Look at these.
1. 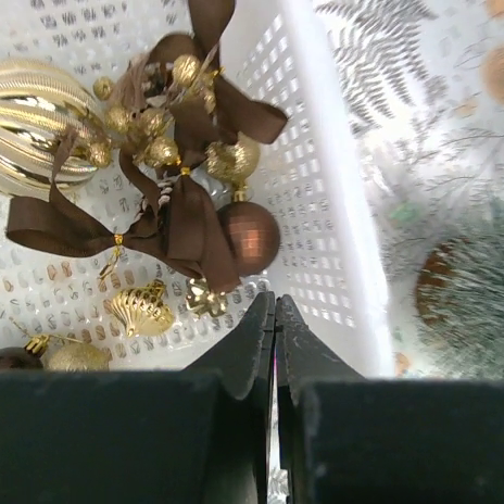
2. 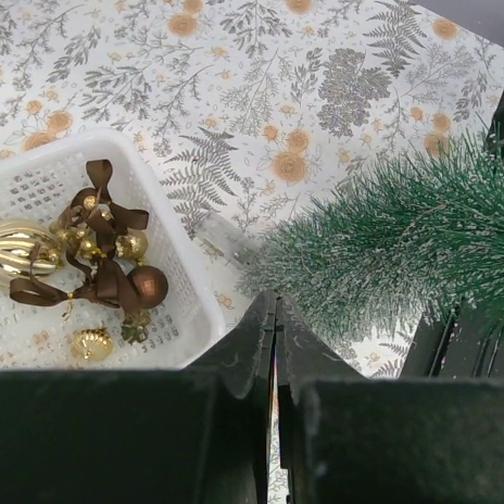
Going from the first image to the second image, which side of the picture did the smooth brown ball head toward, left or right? Left.
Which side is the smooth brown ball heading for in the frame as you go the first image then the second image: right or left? Left.
